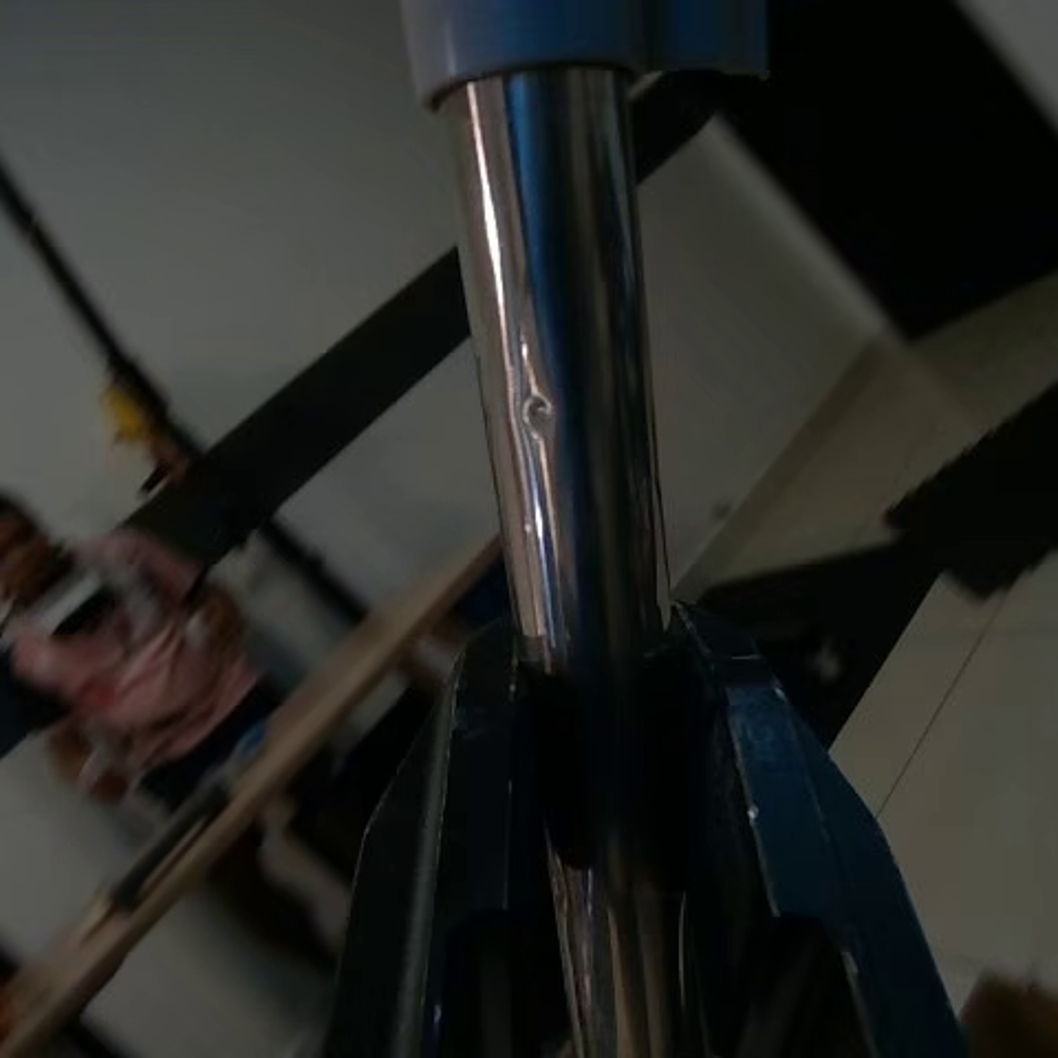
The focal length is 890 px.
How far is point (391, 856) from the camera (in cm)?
6.7
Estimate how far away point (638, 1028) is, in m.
0.098
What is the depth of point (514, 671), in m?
0.088
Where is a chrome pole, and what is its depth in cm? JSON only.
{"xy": [549, 247], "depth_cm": 7.8}
